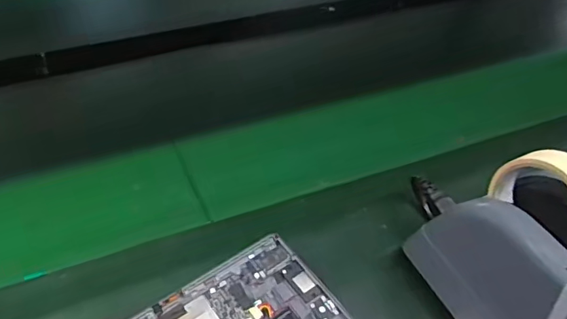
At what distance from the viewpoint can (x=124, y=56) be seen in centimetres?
151.9

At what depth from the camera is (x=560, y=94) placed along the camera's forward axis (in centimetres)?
106.5

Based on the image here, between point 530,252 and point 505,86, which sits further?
point 505,86

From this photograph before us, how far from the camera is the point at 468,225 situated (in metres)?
0.420

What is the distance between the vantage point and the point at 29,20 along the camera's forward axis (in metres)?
1.529

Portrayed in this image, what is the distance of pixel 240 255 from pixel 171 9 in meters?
1.129

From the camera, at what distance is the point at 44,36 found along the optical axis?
154.2 cm

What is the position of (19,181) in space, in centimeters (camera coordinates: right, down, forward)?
(-33.4, 2.8, 60.0)

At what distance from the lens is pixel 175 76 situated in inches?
59.54

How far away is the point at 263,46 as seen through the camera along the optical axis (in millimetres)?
1435

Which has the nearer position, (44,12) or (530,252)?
(530,252)

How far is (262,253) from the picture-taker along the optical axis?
17.26 inches

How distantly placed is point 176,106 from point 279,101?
0.316 m

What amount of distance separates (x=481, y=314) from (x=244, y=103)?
1.153 metres

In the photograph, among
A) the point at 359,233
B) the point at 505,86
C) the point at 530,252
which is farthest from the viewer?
the point at 505,86

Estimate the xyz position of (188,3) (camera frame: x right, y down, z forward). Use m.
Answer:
(-0.267, -0.422, 1.386)

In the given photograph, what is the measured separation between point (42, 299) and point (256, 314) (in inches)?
7.60

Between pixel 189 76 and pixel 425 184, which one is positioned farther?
pixel 189 76

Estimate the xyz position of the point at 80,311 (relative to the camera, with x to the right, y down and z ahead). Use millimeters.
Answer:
(-184, 137, 422)

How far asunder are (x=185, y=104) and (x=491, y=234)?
1.234m

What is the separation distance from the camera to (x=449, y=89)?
128.6 centimetres

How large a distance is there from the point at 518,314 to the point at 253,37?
1164mm

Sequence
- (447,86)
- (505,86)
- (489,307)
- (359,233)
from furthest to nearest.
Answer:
(447,86) > (505,86) > (359,233) > (489,307)
